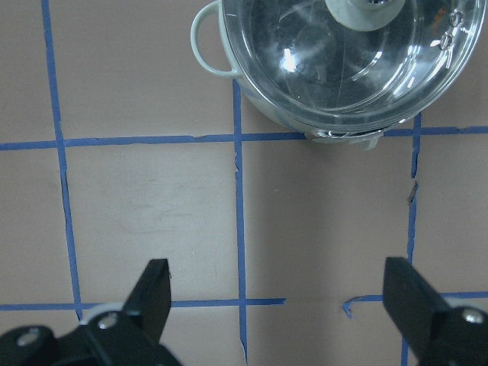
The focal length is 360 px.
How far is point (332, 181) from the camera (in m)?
0.49
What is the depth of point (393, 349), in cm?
53.0
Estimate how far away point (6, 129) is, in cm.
47.5
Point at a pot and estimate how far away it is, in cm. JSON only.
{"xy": [339, 70], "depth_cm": 43.3}
